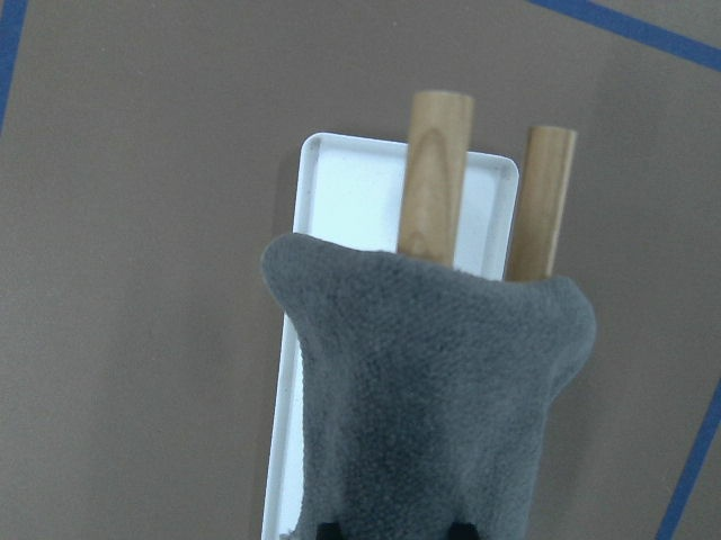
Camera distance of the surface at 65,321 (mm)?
~255 mm.
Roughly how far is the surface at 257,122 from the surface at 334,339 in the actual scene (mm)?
~158 mm.
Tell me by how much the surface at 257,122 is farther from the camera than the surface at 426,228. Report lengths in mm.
~121 mm.
